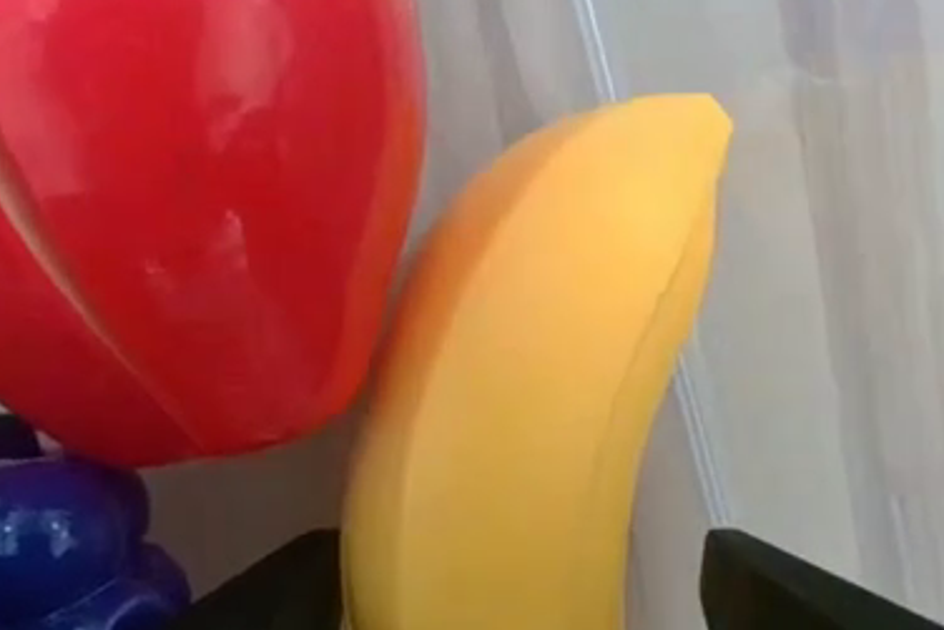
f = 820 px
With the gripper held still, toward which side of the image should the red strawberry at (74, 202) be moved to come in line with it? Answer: right
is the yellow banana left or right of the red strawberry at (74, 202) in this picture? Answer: right
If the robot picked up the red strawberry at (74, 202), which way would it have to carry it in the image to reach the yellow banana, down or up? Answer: down
